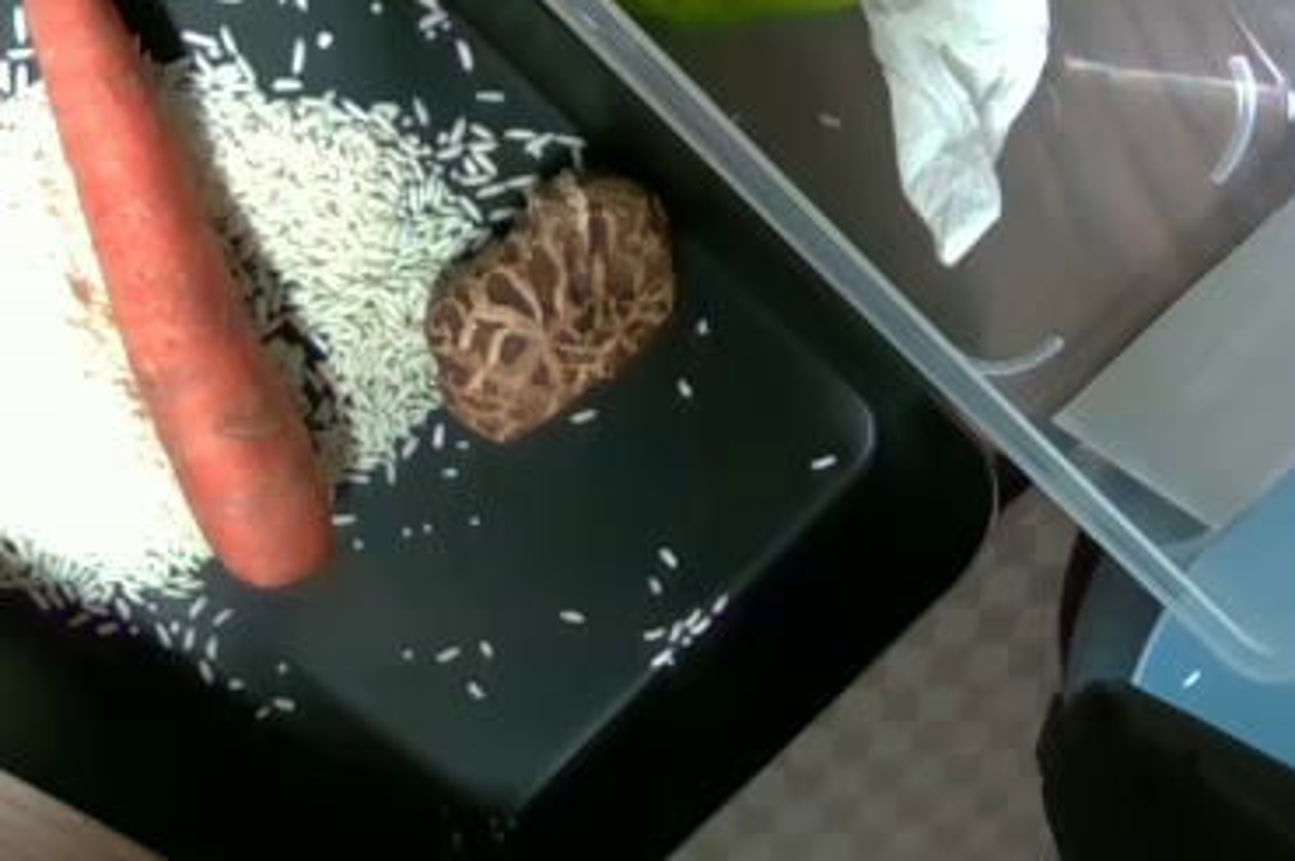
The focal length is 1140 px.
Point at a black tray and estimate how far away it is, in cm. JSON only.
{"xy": [439, 820], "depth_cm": 30.8}
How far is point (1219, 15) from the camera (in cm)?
27.1
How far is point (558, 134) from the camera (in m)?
0.249
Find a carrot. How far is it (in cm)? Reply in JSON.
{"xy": [211, 390], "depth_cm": 22.7}
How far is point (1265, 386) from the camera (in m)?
0.252
